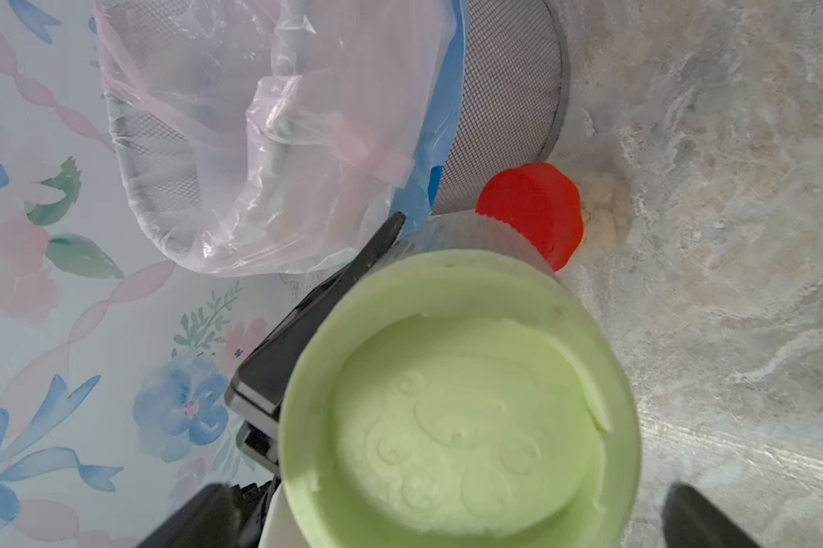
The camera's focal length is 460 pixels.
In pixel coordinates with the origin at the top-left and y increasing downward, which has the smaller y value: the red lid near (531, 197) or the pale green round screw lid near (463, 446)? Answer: The red lid.
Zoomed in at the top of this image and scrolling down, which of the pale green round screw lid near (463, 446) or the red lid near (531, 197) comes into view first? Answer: The red lid.
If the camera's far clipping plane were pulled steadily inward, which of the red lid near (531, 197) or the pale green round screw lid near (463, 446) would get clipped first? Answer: The red lid.
